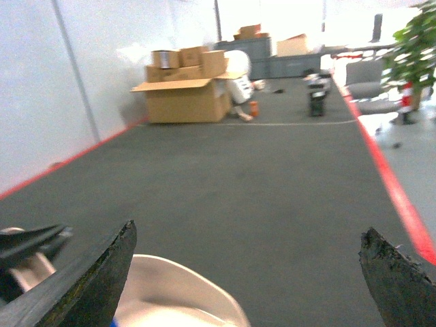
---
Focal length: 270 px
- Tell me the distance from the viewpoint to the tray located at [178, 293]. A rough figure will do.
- 29cm
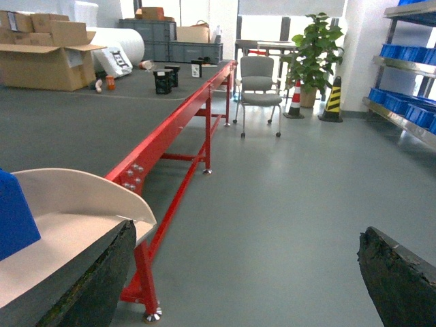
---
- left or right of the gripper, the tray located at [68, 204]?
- left
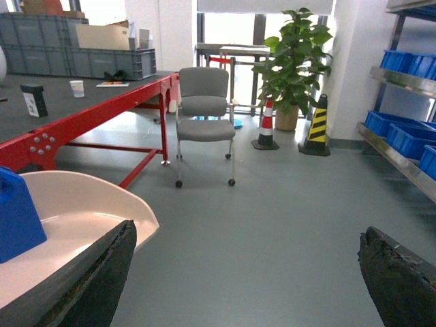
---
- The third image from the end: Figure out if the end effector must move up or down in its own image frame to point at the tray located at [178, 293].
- down
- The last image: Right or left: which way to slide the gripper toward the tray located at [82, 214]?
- left
